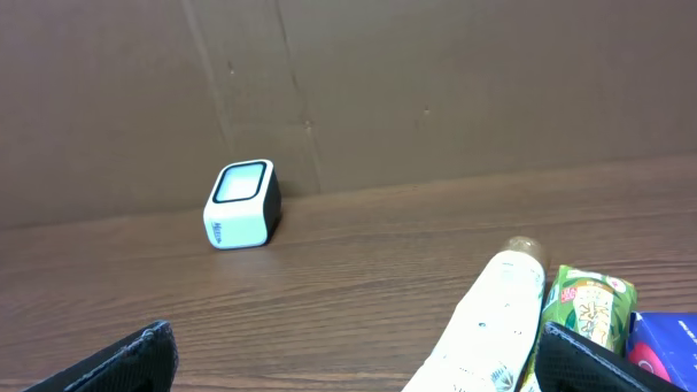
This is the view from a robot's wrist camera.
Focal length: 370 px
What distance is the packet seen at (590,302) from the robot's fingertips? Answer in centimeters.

24.1 cm

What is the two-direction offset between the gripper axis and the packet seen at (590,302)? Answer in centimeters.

16.8 cm right / 10.1 cm down

